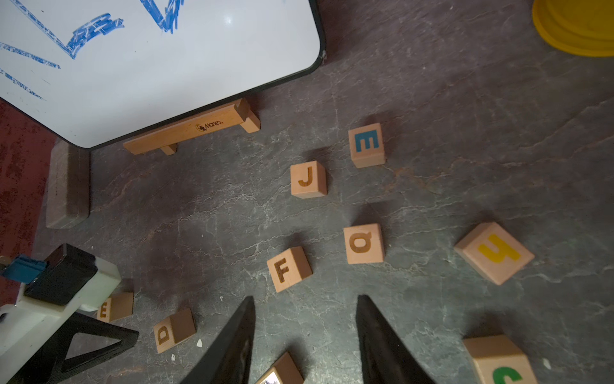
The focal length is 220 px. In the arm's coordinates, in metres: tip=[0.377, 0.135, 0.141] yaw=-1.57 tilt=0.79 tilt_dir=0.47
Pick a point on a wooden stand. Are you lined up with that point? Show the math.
Wooden stand: at (192, 128)
Spot straight below the gripper: (359, 273)
Gap right in the picture ~ -0.173 m
Gap up in the picture ~ 0.147 m
Picture right, in the arm's axes = (cos(yaw), sin(yaw)) = (cos(-1.57), sin(-1.57)) = (0.001, -1.000)
Picture up, in the arm's axes = (-sin(yaw), cos(yaw)) = (1.000, 0.001)
Move = gap right * picture right + gap up * picture up = -0.173 * (0.001, -1.000) + 0.147 * (1.000, 0.001) = (0.147, 0.173) m
New position = tip + move = (0.377, 0.135) + (0.147, 0.173) = (0.524, 0.308) m
Distance to move = sqrt(0.147**2 + 0.173**2) = 0.227 m
Lined up (within 0.02 m)? 0.227 >= 0.02, so no
